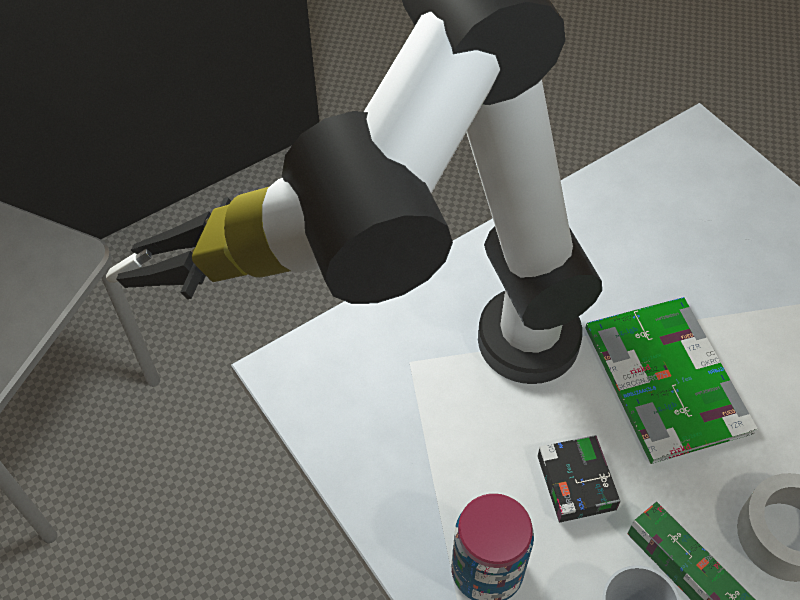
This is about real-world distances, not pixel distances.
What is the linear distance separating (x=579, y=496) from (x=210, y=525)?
1.024 metres

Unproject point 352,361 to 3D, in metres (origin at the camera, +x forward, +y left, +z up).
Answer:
(1.281, 0.061, -0.079)

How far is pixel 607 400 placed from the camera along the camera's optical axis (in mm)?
1246

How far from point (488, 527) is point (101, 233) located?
159.0 cm

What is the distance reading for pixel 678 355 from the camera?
4.157 feet

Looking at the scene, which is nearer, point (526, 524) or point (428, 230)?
point (428, 230)

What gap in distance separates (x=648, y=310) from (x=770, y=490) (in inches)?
11.24

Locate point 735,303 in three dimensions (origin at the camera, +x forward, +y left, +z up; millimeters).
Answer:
(1327, -446, -5)

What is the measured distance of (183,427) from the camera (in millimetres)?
2082

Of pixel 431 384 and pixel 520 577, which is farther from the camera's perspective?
pixel 431 384

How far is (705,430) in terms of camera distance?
120.8cm

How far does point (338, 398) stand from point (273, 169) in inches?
52.38

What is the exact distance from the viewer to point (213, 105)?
7.426ft

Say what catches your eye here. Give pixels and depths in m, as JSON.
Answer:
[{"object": "book", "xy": [669, 380], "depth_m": 1.247}, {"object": "box", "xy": [578, 478], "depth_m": 1.157}]

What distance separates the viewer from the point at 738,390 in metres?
1.252

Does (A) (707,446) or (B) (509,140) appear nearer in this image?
(B) (509,140)

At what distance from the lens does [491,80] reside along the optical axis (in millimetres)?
782

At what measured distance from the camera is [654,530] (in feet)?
3.628
